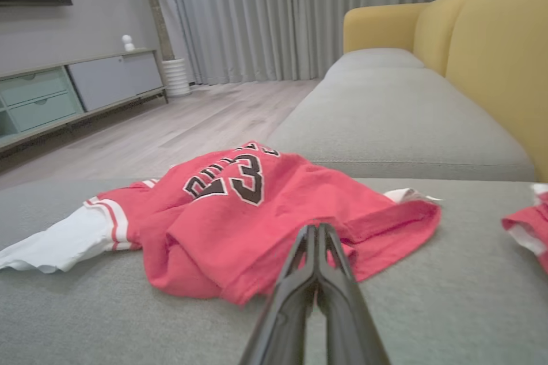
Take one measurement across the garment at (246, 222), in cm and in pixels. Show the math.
Physical span ~ 37.9 cm
Opposite edges: (16, 268), (408, 190)
Span in pixels = sqrt((408 - 16)**2 + (268 - 190)**2) = 400 px
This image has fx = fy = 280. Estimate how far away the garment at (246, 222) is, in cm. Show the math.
Depth = focal length * physical span / span in pixels = 280 * 37.9 / 400 = 26.5 cm
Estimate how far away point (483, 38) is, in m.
0.880
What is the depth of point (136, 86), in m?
2.406
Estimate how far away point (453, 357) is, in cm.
16.5
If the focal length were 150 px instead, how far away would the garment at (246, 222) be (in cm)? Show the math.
Depth = focal length * physical span / span in pixels = 150 * 37.9 / 400 = 14.2 cm
